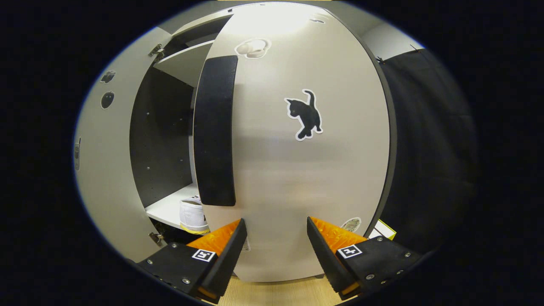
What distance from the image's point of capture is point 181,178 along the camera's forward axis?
1.366ft

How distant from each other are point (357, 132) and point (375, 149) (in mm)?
39

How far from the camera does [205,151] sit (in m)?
0.101

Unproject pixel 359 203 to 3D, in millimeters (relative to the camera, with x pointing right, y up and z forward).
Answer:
(119, -74, 148)

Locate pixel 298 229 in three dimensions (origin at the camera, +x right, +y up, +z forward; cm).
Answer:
(3.3, -10.4, 14.6)

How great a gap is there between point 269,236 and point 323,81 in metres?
0.217

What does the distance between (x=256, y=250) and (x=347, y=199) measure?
0.148m

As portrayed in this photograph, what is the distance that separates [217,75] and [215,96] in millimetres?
23

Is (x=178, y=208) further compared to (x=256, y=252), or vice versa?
(x=178, y=208)

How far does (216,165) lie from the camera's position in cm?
10.4

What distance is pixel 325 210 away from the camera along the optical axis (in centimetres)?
14.4

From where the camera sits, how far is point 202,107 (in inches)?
3.70

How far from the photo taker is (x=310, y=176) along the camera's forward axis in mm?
135

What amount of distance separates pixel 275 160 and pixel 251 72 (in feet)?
0.352

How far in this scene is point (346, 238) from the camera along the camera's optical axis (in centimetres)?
8.1

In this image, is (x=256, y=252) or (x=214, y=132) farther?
(x=256, y=252)

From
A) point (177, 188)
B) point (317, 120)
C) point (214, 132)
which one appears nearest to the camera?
point (214, 132)

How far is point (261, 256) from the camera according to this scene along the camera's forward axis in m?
0.151

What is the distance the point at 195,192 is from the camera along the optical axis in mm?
393

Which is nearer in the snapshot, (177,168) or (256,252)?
(256,252)

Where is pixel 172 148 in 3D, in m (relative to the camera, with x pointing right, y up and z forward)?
(-0.336, 0.031, 0.366)

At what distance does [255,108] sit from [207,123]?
48 millimetres

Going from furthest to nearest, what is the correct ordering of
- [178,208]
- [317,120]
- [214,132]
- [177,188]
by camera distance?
[177,188] → [178,208] → [317,120] → [214,132]
